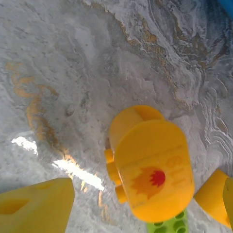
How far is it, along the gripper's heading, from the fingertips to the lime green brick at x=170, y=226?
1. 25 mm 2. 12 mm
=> 1.
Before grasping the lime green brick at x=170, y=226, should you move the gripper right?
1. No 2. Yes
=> 2.
